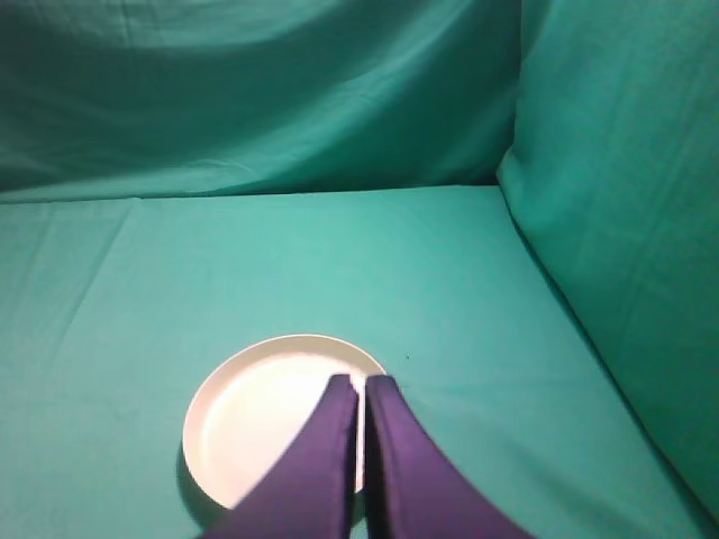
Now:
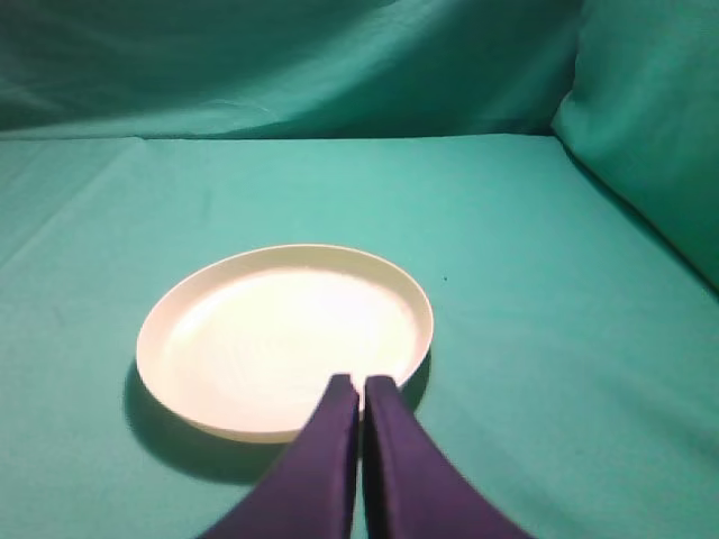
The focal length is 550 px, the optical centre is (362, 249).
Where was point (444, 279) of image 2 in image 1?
[406, 355]
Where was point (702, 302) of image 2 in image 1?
[595, 373]
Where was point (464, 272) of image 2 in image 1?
[421, 348]
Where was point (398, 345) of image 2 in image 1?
hidden
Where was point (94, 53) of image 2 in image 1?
[89, 126]
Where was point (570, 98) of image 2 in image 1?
[511, 152]
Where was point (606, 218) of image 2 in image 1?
[533, 285]
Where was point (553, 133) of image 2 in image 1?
[497, 182]
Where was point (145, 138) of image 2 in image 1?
[142, 198]
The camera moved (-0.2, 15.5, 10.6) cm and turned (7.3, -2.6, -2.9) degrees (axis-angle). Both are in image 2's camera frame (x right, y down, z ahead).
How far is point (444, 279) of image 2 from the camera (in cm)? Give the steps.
In image 1: (406, 355)
Lens distortion: small
With the camera's turn undone = (406, 355) rotated by (-7.3, 2.6, 2.9) degrees = (426, 433)
Disparity in y = 433 - 279 = 154 px
Pixels from centre = 433 - 249 = 184 px
Depth = (focal length × move down - pixels from centre × move ahead) / disparity = (550 × 15.5 - 184 × 10.6) / 154 = (8525 - 1950.4) / 154 = 6574.6 / 154 = 42.7 cm
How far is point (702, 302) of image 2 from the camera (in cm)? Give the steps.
In image 1: (595, 373)
Lens distortion: small
With the camera's turn undone = (595, 373) rotated by (-7.3, 2.6, 2.9) degrees = (626, 466)
Disparity in y = 466 - 302 = 164 px
Pixels from centre = 466 - 249 = 217 px
Depth = (focal length × move down - pixels from centre × move ahead) / disparity = (550 × 15.5 - 217 × 10.6) / 164 = (8525 - 2300.2) / 164 = 6224.8 / 164 = 38.0 cm
